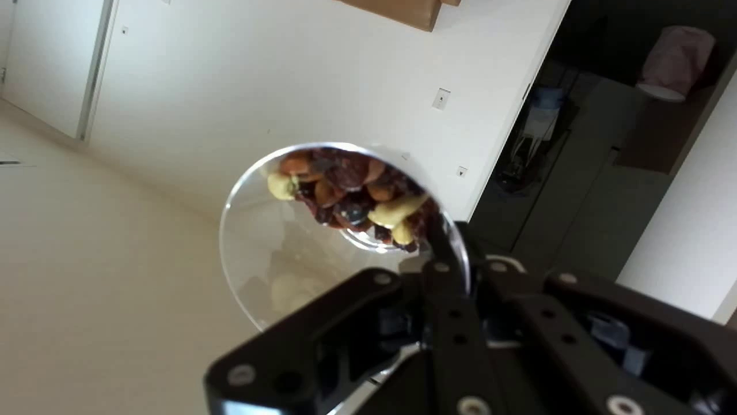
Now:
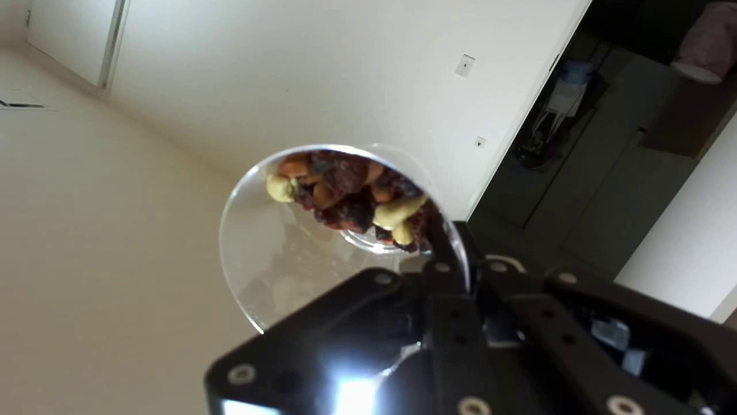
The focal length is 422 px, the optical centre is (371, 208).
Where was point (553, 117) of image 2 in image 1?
[530, 141]
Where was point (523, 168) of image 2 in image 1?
[506, 193]
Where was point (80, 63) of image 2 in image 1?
[58, 116]
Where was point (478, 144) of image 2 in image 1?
[460, 173]
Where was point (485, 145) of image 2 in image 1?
[467, 174]
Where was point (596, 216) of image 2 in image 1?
[581, 235]
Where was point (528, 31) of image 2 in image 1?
[499, 63]
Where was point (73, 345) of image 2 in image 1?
out of view
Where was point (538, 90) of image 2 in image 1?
[513, 118]
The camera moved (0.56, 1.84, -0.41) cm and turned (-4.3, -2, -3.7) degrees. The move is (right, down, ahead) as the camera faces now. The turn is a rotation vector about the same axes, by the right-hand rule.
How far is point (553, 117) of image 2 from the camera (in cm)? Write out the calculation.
Same point in image 1: (530, 141)
Lens distortion: small
Corrected for the turn = (530, 141) rotated by (4.3, 2, 3.7) degrees = (555, 118)
Shift in x = 555 − 553 = 2 px, too small to triangulate
Estimated depth ≈ 309.3 cm
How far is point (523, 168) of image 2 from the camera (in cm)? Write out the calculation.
Same point in image 1: (506, 193)
Lens distortion: small
Corrected for the turn = (506, 193) rotated by (4.3, 2, 3.7) degrees = (525, 170)
Shift in x = 525 − 523 = 2 px, too small to triangulate
Estimated depth ≈ 334.7 cm
